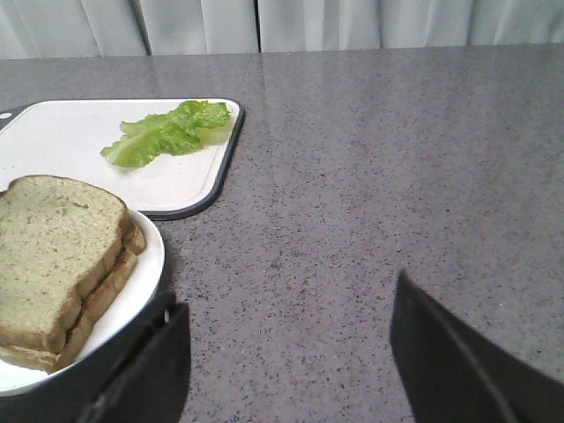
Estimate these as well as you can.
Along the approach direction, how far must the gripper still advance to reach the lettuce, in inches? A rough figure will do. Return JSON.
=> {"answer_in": 15}
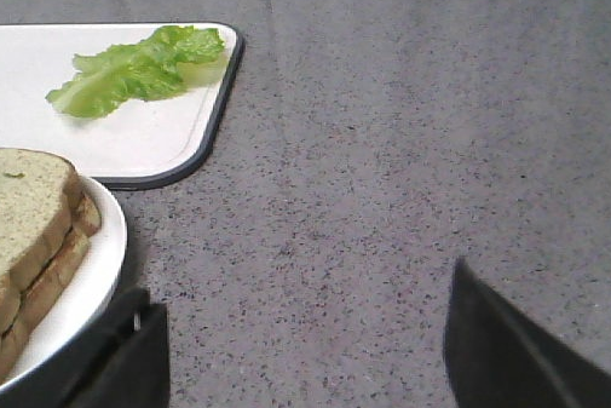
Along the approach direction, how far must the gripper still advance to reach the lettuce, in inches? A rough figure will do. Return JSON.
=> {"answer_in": 15}
